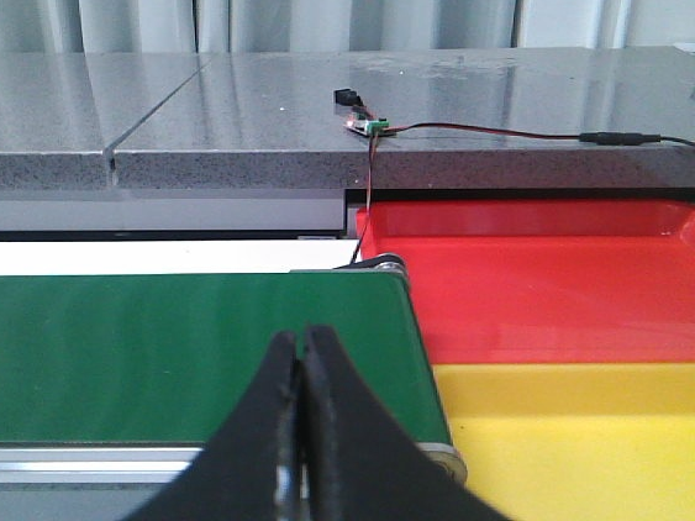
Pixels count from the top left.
- gripper to the yellow tray seen at 559,441: go left or go right?
= right
- Along the viewing direction, how far away is the yellow tray seen at 559,441 (centimeters)?
= 35.0
- Could you estimate how far the red tray seen at 520,280 is from the fingertips of the gripper (centimeters)?
= 44.6
- Is moving up or moving down in the wrist cam view what aims the gripper at the yellow tray seen at 559,441?
= down
